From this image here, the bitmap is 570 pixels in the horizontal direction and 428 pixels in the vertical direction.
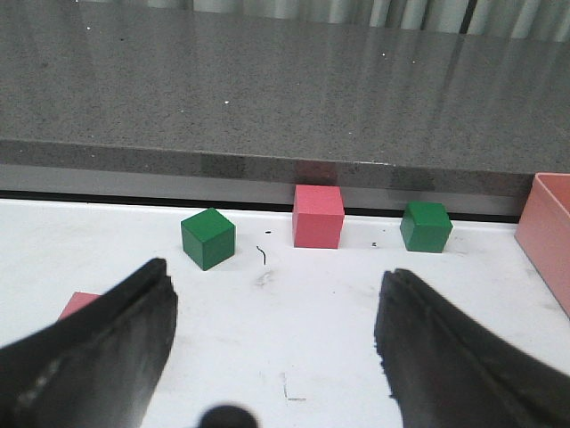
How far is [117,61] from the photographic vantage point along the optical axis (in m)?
0.78

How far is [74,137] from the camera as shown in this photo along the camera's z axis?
57.4 centimetres

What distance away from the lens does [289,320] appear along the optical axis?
1.583ft

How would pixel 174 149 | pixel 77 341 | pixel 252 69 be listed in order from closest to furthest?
pixel 77 341
pixel 174 149
pixel 252 69

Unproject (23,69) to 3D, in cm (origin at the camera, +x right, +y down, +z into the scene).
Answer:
(-43.0, -20.4, 72.3)

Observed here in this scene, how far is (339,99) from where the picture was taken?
737 millimetres

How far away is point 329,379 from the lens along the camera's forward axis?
1.406 ft

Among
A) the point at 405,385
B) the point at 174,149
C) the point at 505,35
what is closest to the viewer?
the point at 405,385

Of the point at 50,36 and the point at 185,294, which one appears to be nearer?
the point at 185,294

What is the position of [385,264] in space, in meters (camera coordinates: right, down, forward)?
(0.129, 0.091, 0.567)

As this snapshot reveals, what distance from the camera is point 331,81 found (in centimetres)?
79.7

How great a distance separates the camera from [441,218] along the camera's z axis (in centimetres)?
57.4

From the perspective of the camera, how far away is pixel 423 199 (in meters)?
0.62

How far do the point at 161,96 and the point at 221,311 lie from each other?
369mm

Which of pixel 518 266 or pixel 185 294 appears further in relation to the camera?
pixel 518 266

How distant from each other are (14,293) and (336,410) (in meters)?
0.36

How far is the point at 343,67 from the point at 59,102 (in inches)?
19.96

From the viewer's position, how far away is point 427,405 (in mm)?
89

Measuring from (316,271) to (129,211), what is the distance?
272 mm

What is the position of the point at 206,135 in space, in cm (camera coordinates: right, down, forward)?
(-11.0, -8.1, 60.6)

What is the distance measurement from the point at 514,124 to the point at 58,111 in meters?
0.70

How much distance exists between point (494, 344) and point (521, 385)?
1.1cm

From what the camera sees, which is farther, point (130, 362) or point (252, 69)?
point (252, 69)
